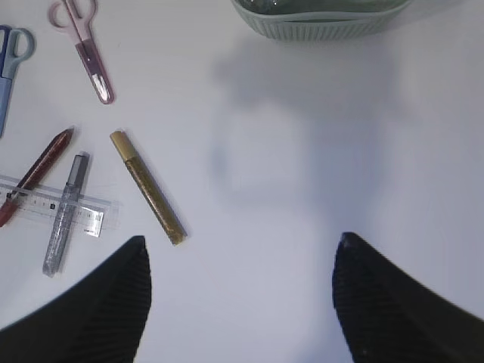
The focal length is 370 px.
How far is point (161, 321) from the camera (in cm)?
38.4
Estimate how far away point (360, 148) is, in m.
0.356
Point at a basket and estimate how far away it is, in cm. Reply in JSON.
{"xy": [318, 22], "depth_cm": 28.1}
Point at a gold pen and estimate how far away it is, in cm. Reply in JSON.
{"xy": [148, 187], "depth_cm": 37.4}
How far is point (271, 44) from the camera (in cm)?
36.8
